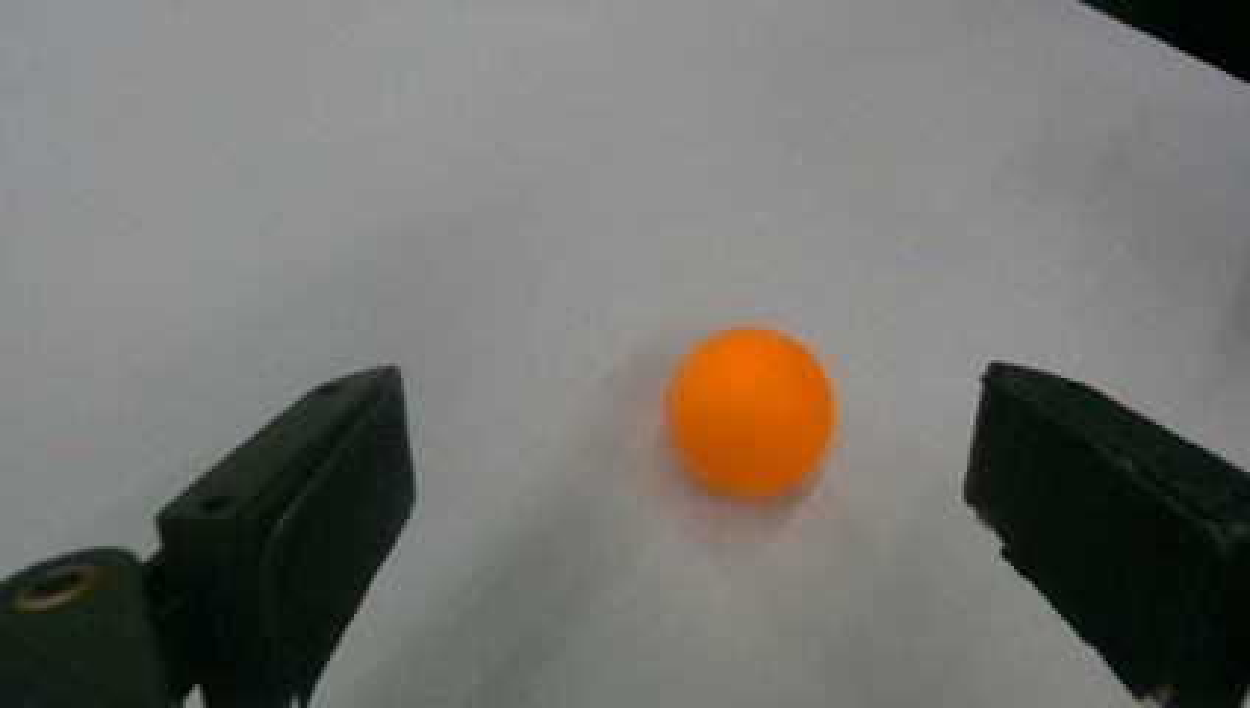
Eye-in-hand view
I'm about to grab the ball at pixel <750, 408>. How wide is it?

Around 3.8 centimeters.

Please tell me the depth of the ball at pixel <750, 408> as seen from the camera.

Around 13.7 centimeters.

